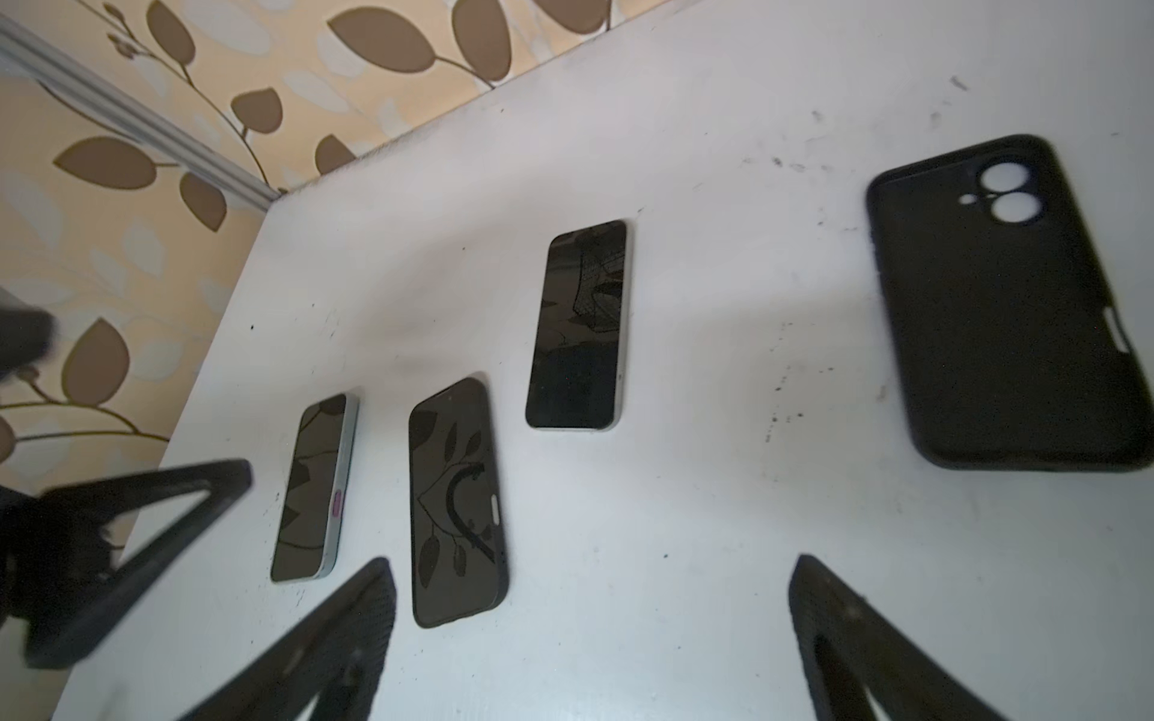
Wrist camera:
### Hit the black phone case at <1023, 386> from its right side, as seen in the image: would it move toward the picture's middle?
Yes

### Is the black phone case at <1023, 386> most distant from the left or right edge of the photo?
Left

